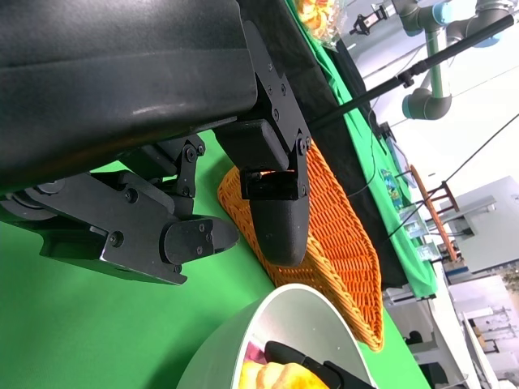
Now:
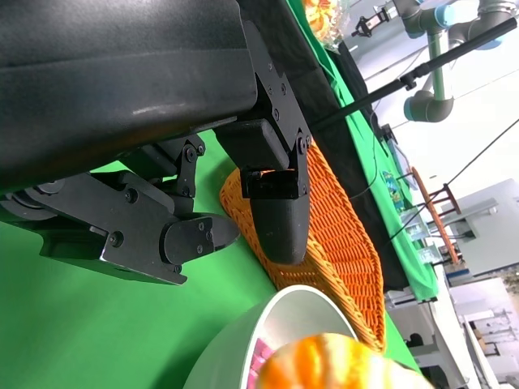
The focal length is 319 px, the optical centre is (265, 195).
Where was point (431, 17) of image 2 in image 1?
[428, 15]
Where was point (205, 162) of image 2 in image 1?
[203, 160]
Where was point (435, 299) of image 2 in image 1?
[434, 296]
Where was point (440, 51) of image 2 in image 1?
[438, 48]
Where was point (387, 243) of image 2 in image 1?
[385, 240]
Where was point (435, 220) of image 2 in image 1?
[434, 218]
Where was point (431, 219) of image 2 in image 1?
[429, 216]
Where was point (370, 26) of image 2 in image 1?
[368, 24]
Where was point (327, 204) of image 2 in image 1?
[324, 201]
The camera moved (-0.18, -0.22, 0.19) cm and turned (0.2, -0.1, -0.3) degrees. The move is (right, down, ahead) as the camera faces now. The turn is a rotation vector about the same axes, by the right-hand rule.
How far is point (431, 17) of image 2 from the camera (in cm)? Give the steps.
Match in image 1: (428, 15)
Lens distortion: small
Without the rotation = (428, 15) rotated by (-0.2, 0.1, 0.3) degrees = (429, 17)
Shift in x = 429 - 431 = -2 px, too small to triangulate
Estimated depth: about 112.8 cm
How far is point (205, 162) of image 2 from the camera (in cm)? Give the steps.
Match in image 1: (203, 160)
Lens distortion: small
Without the rotation = (203, 160) rotated by (-0.2, 0.1, 0.3) degrees = (204, 161)
Shift in x = 204 - 205 = -1 px, too small to triangulate
Estimated depth: about 36.0 cm
